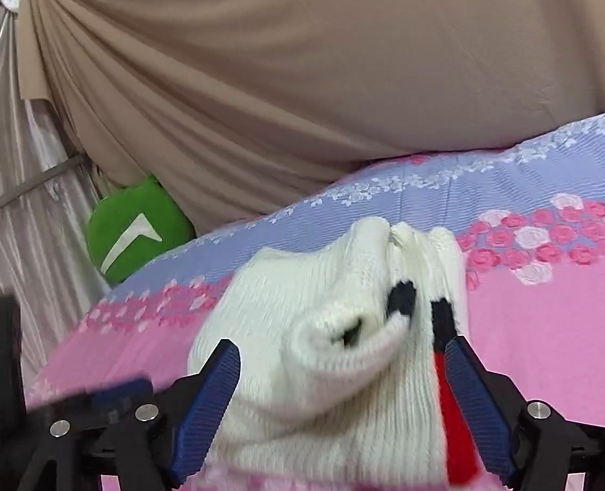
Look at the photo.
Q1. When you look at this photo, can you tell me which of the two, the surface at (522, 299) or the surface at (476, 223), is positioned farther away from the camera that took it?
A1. surface at (476, 223)

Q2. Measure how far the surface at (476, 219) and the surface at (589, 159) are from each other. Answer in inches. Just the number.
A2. 8.5

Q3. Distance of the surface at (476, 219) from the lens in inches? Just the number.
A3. 14.2

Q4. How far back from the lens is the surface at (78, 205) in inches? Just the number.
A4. 37.0

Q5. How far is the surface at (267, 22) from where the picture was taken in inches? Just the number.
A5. 19.8

